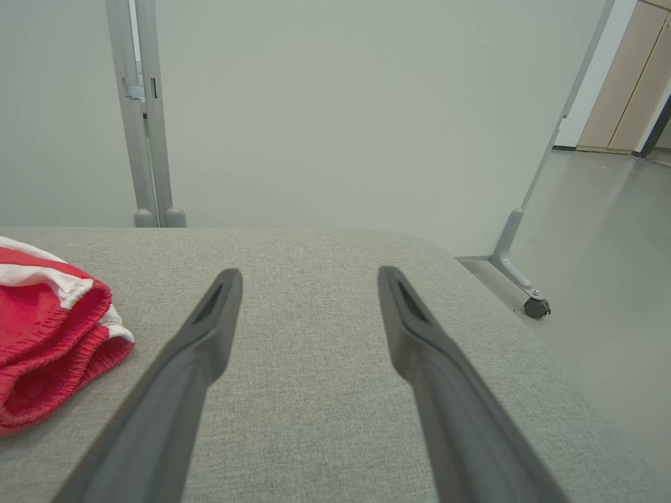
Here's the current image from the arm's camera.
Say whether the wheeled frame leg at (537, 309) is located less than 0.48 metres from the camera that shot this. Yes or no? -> no
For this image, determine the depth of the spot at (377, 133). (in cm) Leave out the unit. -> 72.8
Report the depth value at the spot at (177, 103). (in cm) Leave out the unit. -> 58.9
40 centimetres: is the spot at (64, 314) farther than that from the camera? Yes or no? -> no
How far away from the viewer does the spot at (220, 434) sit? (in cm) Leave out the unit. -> 20.3
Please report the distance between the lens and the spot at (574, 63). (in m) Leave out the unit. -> 0.762
